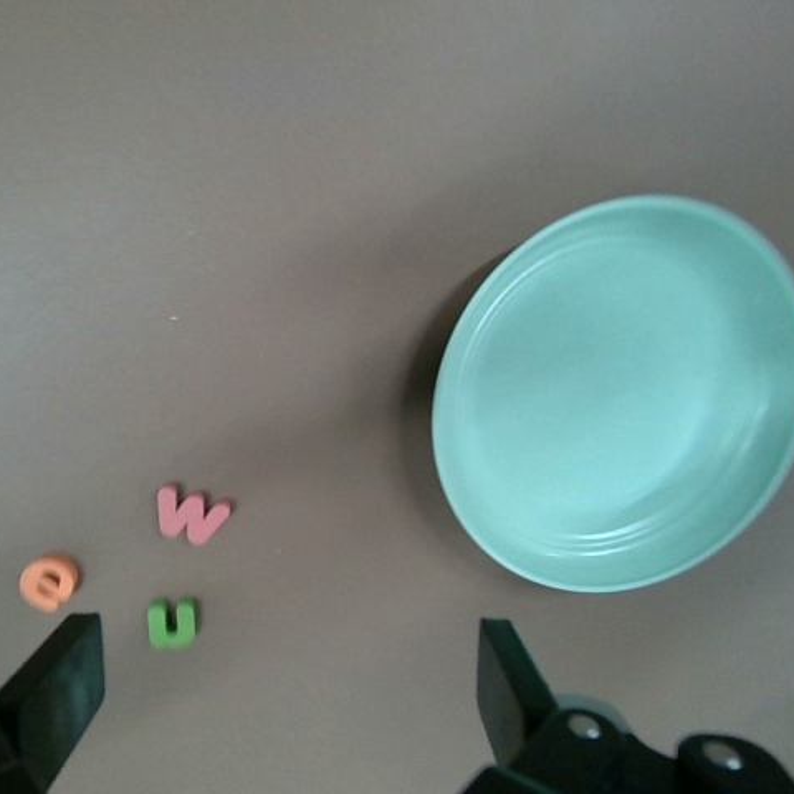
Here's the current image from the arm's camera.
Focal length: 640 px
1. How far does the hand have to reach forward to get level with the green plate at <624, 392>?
It's 17.3cm.
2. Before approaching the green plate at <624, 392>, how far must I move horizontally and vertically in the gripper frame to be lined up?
In the gripper frame, pointing the fingers straight at the green plate at <624, 392> calls for a shift of 16.1cm to the right and 4.3cm up.
